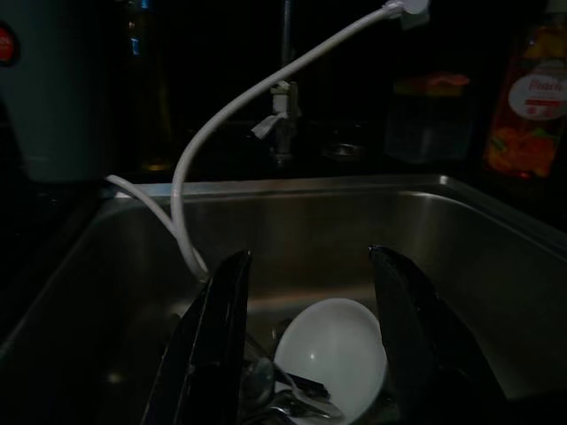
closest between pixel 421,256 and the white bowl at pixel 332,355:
the white bowl at pixel 332,355
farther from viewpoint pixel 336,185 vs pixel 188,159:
pixel 336,185
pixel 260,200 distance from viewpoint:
51.1 centimetres
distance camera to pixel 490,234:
45.9 centimetres
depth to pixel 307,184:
53.0 centimetres
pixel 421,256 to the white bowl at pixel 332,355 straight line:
20.3 centimetres
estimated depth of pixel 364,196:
53.9 centimetres
